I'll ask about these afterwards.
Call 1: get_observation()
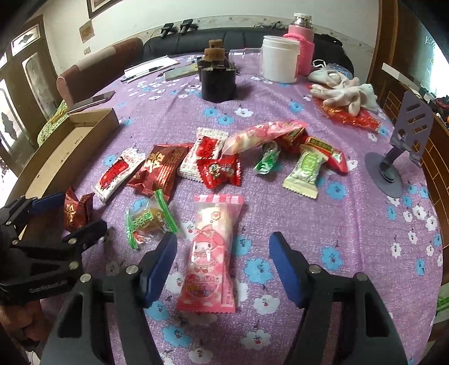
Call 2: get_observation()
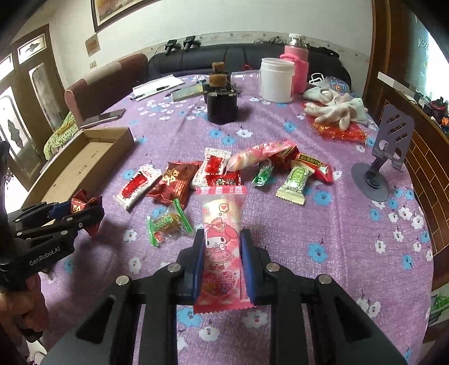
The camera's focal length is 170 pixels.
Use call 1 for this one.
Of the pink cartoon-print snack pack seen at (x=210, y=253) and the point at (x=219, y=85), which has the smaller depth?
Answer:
pink cartoon-print snack pack seen at (x=210, y=253)
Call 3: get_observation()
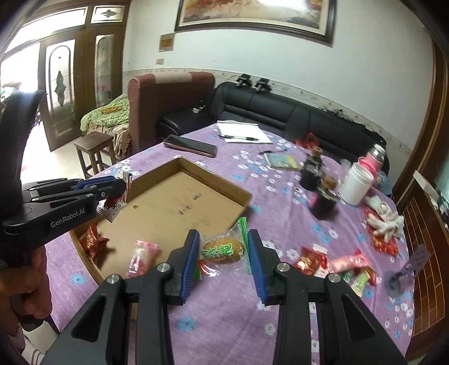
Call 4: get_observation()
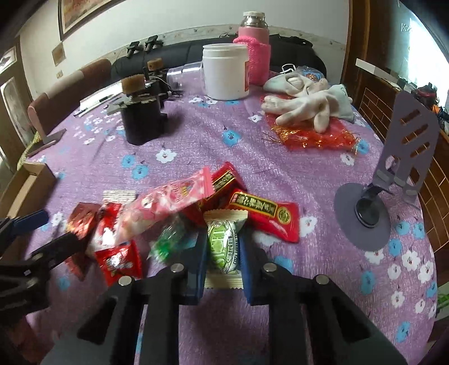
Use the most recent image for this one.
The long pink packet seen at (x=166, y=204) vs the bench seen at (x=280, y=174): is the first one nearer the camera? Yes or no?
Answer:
yes
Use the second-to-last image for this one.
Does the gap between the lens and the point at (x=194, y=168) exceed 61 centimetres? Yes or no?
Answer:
no
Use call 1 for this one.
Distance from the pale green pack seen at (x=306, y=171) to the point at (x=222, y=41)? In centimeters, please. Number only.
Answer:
39.0
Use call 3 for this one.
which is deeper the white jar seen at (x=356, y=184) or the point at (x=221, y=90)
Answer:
point at (x=221, y=90)
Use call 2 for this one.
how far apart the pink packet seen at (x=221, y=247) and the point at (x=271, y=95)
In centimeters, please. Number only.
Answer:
38.4
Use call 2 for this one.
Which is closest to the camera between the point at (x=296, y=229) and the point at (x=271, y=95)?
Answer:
point at (x=296, y=229)
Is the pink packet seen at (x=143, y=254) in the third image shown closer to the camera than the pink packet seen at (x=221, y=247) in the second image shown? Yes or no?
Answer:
no
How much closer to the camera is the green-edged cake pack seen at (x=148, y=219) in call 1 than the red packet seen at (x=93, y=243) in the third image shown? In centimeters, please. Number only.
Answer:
7.8
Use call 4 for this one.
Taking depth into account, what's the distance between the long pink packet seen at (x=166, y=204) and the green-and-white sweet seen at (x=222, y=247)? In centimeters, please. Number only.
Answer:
4.5
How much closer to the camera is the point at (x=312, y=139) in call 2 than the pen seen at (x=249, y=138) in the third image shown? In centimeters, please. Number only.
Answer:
38.2
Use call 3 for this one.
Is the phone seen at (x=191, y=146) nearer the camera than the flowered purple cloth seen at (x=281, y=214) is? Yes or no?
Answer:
no
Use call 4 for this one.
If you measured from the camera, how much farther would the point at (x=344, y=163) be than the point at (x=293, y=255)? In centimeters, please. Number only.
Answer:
5.4
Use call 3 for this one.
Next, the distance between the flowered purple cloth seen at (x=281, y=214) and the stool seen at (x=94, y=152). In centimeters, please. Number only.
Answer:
133.5
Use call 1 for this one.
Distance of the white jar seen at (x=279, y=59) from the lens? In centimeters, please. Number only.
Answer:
26.8
